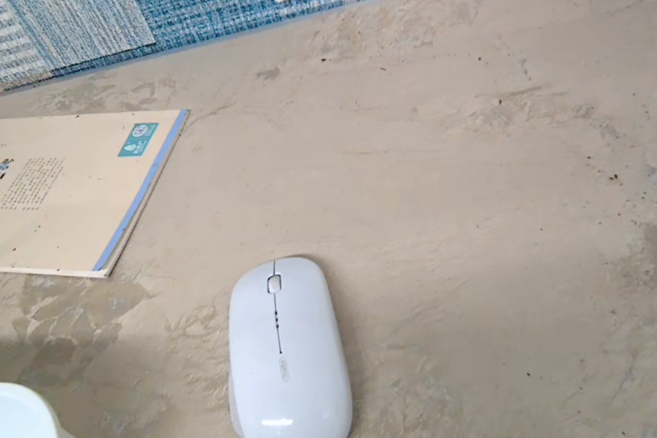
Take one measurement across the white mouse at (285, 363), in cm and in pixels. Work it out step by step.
True size ≈ 5.9 cm
Edge pixels: (230, 371), (343, 356)
Size in pixels = √((343 − 230)² + (371 − 356)²) = 114 px
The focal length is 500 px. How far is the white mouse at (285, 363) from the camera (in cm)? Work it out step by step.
Distance = focal length × true size / size in pixels = 500 × 5.9 / 114 = 25.9 cm
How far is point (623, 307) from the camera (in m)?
0.26
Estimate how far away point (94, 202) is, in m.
0.40
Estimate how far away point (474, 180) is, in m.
0.33
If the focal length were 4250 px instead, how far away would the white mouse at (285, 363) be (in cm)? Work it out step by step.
Distance = focal length × true size / size in pixels = 4250 × 5.9 / 114 = 220.0 cm
